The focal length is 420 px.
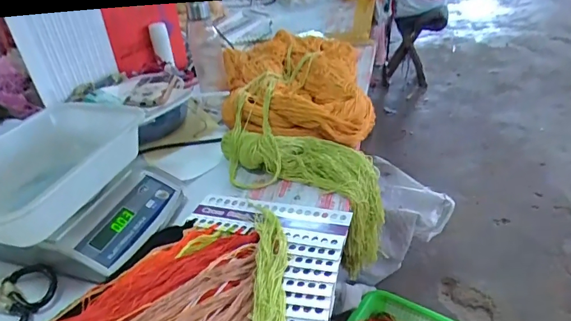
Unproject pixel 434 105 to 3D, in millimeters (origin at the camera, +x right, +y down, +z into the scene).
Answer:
(757, -280, 2145)

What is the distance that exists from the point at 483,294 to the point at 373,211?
29.57 inches

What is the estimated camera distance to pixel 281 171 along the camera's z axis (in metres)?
0.711

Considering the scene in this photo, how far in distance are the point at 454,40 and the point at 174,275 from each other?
249.6 centimetres

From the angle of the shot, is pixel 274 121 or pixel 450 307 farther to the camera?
pixel 450 307

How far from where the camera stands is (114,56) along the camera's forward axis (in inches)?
38.68

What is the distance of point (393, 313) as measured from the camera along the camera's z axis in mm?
1085

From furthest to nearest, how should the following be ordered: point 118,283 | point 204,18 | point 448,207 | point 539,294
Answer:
point 539,294 → point 448,207 → point 204,18 → point 118,283

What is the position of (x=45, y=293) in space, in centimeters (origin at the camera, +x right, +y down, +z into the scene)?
(-31.0, 17.2, 54.7)

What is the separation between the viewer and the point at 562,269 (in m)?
1.307

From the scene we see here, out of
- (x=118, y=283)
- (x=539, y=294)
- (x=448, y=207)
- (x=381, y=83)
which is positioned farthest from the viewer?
(x=381, y=83)

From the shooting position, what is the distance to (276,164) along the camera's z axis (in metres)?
0.703

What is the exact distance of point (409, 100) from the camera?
2327 millimetres

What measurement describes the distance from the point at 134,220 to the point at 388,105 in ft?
6.026

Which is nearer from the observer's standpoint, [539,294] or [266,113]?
[266,113]

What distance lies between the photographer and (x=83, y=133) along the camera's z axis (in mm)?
707

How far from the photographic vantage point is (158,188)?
0.662m

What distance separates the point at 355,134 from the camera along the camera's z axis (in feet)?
2.514

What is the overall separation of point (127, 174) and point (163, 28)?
0.470 m

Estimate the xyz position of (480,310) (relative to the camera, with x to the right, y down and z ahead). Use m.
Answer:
(0.555, 0.426, 1.205)

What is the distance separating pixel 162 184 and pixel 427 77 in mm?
2035

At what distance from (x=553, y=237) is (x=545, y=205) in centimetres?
14.2
